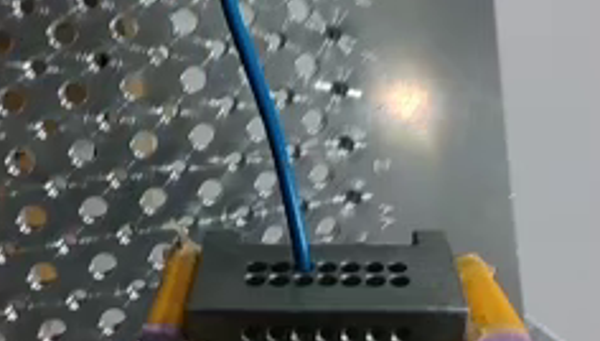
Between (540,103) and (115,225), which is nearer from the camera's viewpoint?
(115,225)

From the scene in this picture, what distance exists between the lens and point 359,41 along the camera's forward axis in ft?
0.888

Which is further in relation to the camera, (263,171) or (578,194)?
(578,194)

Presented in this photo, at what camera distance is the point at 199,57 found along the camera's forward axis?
26.2cm

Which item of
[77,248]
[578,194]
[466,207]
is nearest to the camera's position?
[77,248]

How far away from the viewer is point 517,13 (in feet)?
0.944

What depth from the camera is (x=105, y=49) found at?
0.256 meters

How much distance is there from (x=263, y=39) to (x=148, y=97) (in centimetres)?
4.4

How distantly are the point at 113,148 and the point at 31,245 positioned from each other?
42mm

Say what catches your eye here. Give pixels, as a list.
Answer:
- black connector (326, 301)

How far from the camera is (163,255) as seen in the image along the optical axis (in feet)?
0.877

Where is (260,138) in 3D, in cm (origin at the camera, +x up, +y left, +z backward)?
(1.1, 1.4, -26.8)

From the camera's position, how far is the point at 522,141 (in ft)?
0.976

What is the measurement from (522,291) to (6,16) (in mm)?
219

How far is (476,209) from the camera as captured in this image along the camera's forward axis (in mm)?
286

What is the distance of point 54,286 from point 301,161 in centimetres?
9.4

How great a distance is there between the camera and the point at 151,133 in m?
0.262

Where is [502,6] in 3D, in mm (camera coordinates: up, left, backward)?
(62, -76, -286)
